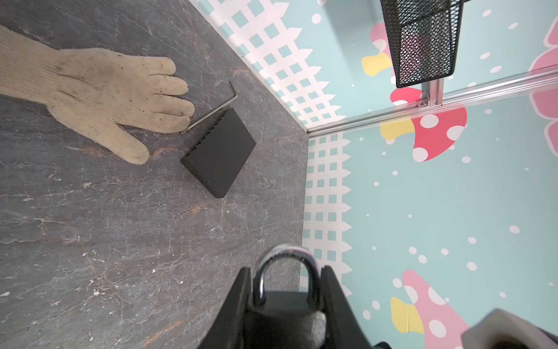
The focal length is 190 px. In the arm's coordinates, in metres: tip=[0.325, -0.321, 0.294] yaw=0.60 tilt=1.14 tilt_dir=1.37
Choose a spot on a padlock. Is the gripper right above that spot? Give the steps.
Padlock: at (285, 318)
Spot straight below the gripper: (280, 281)
Offset right in the image ≈ -0.018 m, ignoring height (the point only appears right of the landing spot because of the viewpoint)
Offset up in the image ≈ -0.006 m
Image right, in the arm's axes = (cos(yaw), sin(yaw)) = (cos(0.60), sin(0.60)) = (0.825, 0.565)
Image up, in the arm's axes = (-sin(yaw), cos(yaw)) = (-0.565, 0.825)
Move = offset right × image right + offset up × image up = -0.018 × (0.825, 0.565) + (-0.006) × (-0.565, 0.825) = (-0.011, -0.015) m
Goal = tip + move = (0.325, -0.321) + (-0.011, -0.015) = (0.314, -0.336) m
Length of the move = √((-0.011)² + (-0.015)²) = 0.019 m
Lined up (within 0.02 m)? 0.019 < 0.02, so yes
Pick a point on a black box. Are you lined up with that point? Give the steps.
Black box: at (216, 159)
Spot straight below the gripper: (280, 281)
Offset right in the image ≈ 0.155 m, ignoring height (the point only appears left of the landing spot because of the viewpoint)
Offset up in the image ≈ 0.129 m
Image right, in the arm's axes = (cos(yaw), sin(yaw)) = (cos(0.60), sin(0.60)) = (0.825, 0.565)
Image up, in the arm's axes = (-sin(yaw), cos(yaw)) = (-0.565, 0.825)
Move = offset right × image right + offset up × image up = 0.155 × (0.825, 0.565) + 0.129 × (-0.565, 0.825) = (0.055, 0.194) m
Goal = tip + move = (0.325, -0.321) + (0.055, 0.194) = (0.380, -0.127) m
Length of the move = √(0.055² + 0.194²) = 0.202 m
Lined up (within 0.02 m)? 0.202 ≥ 0.02, so no
